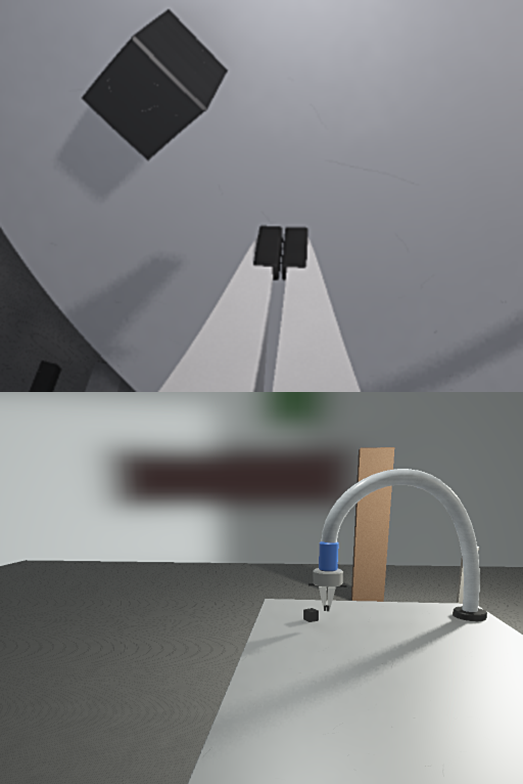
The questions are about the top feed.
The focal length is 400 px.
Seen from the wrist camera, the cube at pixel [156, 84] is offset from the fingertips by 0.04 m to the left.
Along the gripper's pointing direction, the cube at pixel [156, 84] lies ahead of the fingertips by 0.01 m.
